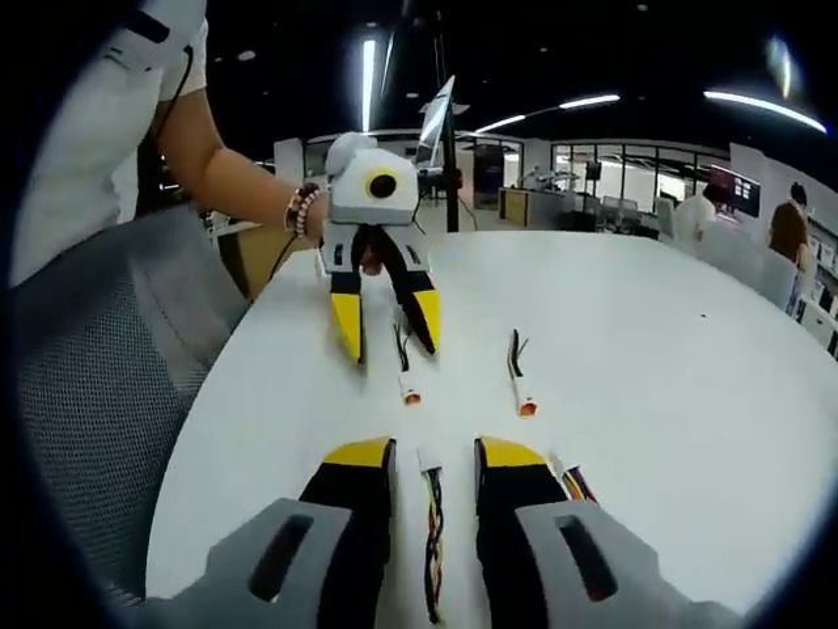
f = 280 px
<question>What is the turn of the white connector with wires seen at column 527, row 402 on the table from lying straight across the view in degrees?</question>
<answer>76</answer>
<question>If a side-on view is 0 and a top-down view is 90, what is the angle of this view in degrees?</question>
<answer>28</answer>
